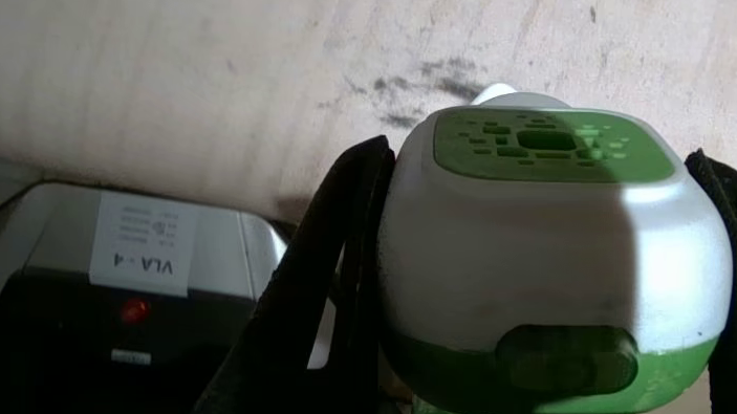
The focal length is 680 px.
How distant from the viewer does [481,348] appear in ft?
0.28

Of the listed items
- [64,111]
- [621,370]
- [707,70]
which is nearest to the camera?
[621,370]

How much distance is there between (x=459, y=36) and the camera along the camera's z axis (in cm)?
24.0

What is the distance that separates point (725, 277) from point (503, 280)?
0.03 metres

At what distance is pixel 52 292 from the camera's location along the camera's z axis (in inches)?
30.99

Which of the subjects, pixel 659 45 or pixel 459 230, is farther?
pixel 659 45

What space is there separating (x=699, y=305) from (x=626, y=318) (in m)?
0.01

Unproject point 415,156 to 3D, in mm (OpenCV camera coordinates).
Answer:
(7, -7, 98)

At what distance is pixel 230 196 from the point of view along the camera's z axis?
0.846ft

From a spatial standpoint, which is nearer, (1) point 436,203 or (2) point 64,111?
(1) point 436,203

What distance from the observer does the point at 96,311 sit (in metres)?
0.78

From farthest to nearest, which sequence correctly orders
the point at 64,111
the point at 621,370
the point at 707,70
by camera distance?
the point at 64,111
the point at 707,70
the point at 621,370

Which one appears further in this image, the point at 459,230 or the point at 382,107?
the point at 382,107

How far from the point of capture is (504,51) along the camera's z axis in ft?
0.78

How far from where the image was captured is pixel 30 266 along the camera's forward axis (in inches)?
30.99

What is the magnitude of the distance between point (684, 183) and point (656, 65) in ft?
0.54

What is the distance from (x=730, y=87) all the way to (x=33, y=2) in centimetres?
24.7

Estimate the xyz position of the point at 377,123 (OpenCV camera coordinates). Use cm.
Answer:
(0.4, -3.0, 24.2)

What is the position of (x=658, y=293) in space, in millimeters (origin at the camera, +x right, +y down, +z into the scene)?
(37, 11, 81)

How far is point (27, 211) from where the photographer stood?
78.6 centimetres

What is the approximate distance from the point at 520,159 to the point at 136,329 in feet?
2.45

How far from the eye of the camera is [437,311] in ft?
0.28

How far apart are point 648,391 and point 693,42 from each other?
0.626 feet
